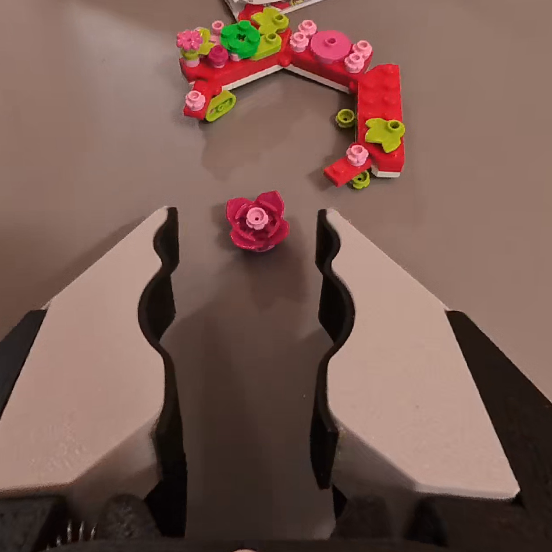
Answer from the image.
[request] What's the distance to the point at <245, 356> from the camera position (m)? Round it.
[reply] 0.16 m.
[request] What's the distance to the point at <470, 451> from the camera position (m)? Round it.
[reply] 0.07 m.
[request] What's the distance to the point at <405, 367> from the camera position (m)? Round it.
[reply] 0.08 m.
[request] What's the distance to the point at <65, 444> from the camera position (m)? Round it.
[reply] 0.07 m.
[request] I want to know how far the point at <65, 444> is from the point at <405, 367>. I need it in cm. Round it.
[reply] 6 cm.
